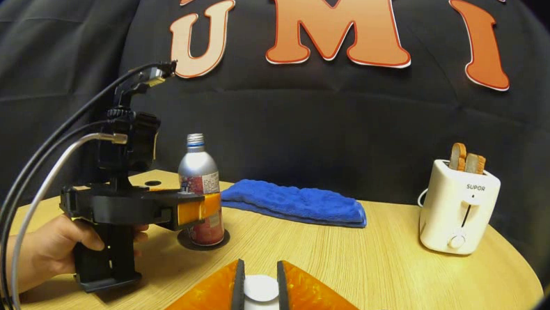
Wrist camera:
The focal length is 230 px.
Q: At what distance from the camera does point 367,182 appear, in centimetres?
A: 52.0
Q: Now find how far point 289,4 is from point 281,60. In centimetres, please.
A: 19.4
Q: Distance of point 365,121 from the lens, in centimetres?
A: 47.9
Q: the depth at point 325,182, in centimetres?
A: 56.2
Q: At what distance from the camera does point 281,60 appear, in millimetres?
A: 522
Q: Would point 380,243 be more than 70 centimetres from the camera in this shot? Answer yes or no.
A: no
